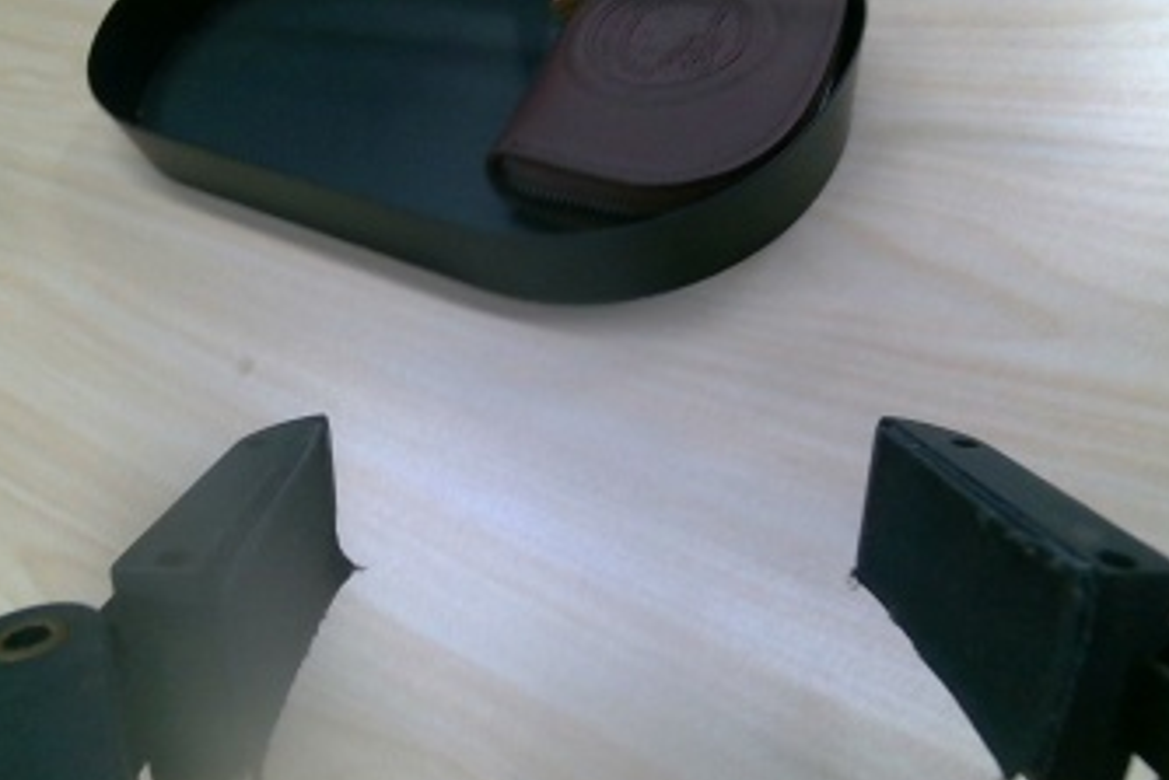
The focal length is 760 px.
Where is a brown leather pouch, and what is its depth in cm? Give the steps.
Position in the image: (684, 78)
Edge pixels: (519, 106), (813, 106)
Span in the image = 813 - 519 = 294 px
True span ~ 8.1 cm
Distance = focal length * true span / span in the image = 760 * 8.1 / 294 = 20.9 cm
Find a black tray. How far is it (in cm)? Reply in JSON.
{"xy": [316, 106], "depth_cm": 29.3}
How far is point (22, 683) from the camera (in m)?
0.06
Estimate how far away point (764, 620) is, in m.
0.17
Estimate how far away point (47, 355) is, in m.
0.26
